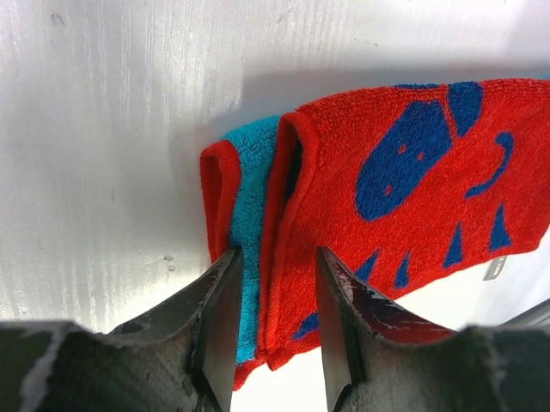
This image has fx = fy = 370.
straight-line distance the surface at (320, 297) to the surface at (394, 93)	0.076 m
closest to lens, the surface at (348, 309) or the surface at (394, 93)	the surface at (348, 309)
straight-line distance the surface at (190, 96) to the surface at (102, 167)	0.033 m
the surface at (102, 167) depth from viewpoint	0.108 m
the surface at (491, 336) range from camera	0.032 m
